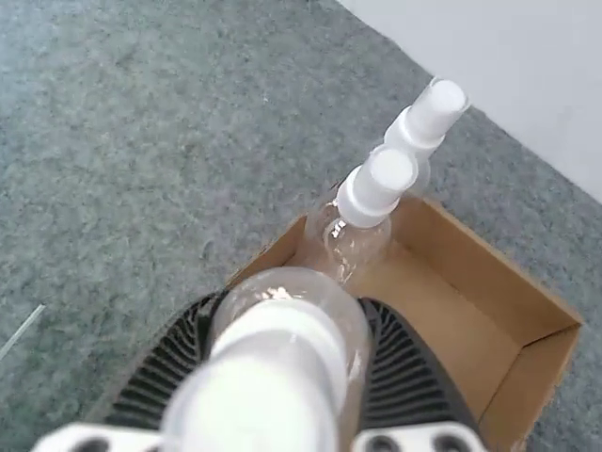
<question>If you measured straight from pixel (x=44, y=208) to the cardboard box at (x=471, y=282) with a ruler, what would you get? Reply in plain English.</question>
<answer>As the crow flies, pixel (x=44, y=208) to the cardboard box at (x=471, y=282) is 28 centimetres.</answer>
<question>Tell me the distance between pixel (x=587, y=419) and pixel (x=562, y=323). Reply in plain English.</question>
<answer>Pixel (x=587, y=419) and pixel (x=562, y=323) sit about 7 centimetres from each other.</answer>
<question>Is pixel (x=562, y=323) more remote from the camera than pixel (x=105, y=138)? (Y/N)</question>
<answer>N</answer>
